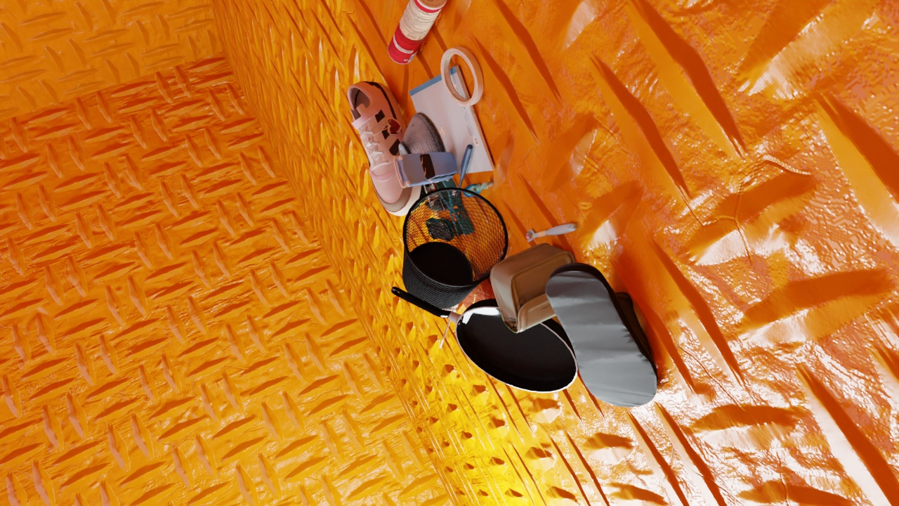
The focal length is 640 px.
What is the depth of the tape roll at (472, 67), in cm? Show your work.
Opposite edges: (447, 49), (476, 104)
True span across the view ≈ 9.8 cm
Span in the image = √((476 − 447)² + (104 − 49)²) = 62 px
Distance from the camera = focal length × true span / span in the image = 640 × 9.8 / 62 = 101.2 cm
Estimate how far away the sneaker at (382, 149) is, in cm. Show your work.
Opposite edges: (361, 81), (407, 213)
True span across the view ≈ 28.6 cm
Span in the image = √((407 − 361)² + (213 − 81)²) = 140 px
Distance from the camera = focal length × true span / span in the image = 640 × 28.6 / 140 = 130.7 cm
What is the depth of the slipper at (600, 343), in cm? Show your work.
Opposite edges: (575, 262), (634, 406)
True span across the view ≈ 21.6 cm
Span in the image = √((634 − 575)² + (406 − 262)²) = 156 px
Distance from the camera = focal length × true span / span in the image = 640 × 21.6 / 156 = 88.6 cm
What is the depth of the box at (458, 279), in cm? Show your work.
Opposite edges: (444, 243), (444, 342)
True span across the view ≈ 21.3 cm
Span in the image = 342 − 243 = 99 px
Distance from the camera = focal length × true span / span in the image = 640 × 21.3 / 99 = 137.7 cm
